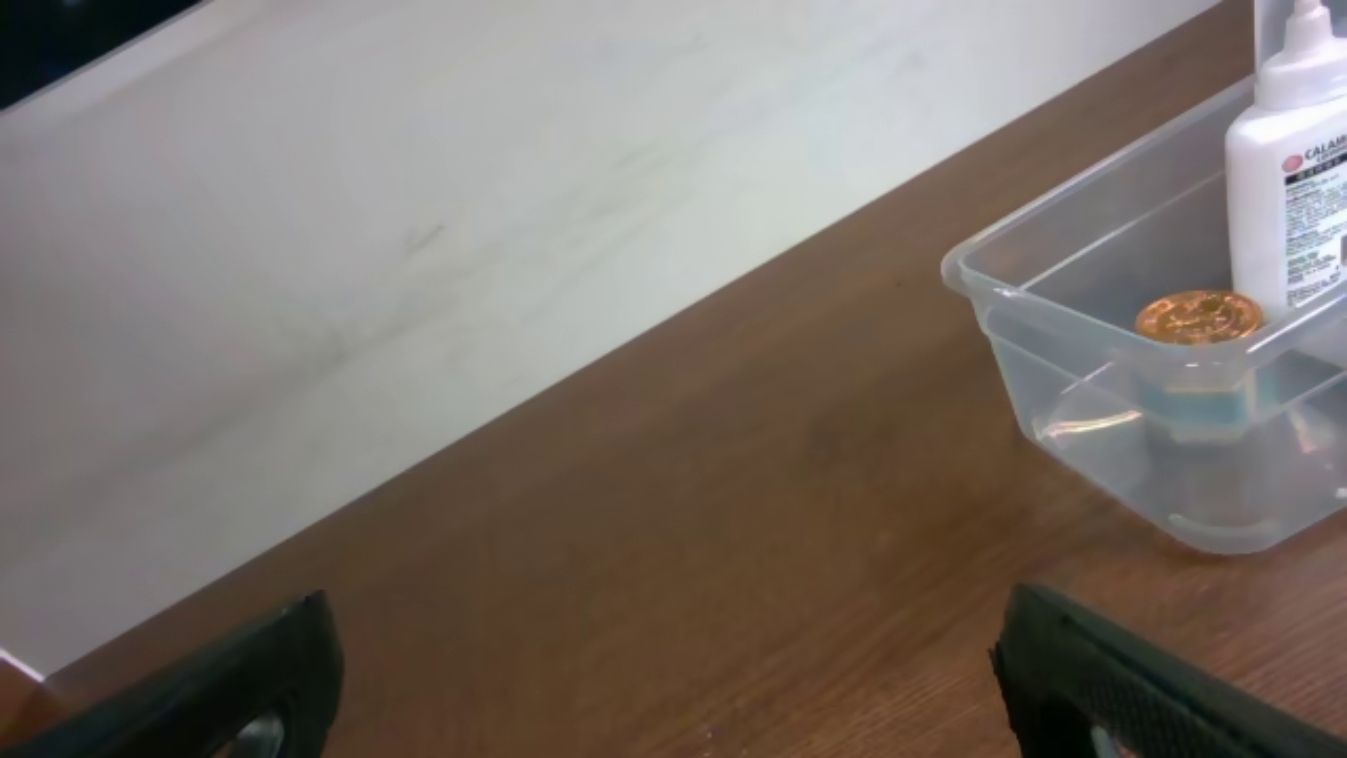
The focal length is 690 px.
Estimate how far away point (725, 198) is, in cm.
61.1
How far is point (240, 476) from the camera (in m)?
0.604
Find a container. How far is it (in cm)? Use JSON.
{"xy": [1200, 428], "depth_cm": 21.1}
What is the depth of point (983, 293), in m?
0.272
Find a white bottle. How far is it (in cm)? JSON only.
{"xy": [1289, 135], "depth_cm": 25.9}
